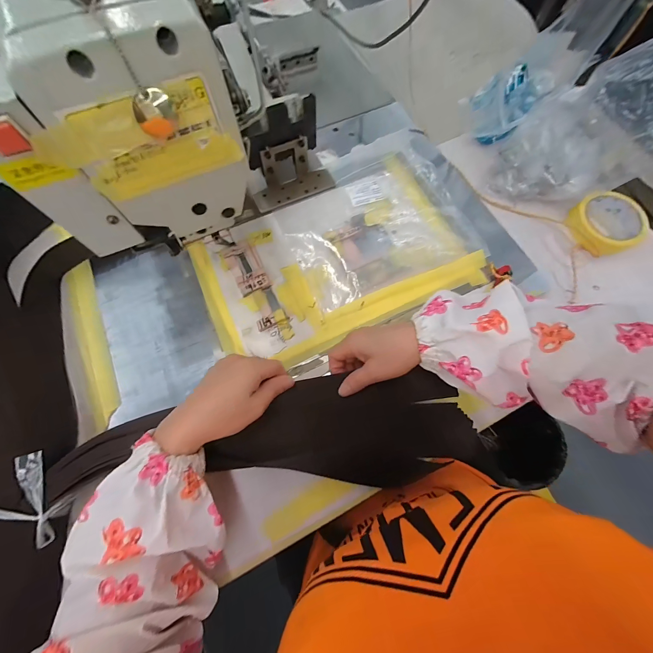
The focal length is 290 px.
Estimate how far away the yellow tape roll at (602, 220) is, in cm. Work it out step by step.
Edge pixels: (564, 223), (649, 223)
True size ≈ 12.3 cm
Apparent size = 649 − 564 = 85 px
Distance = focal length × true size ÷ apparent size = 290 × 12.3 ÷ 85 = 42.0 cm
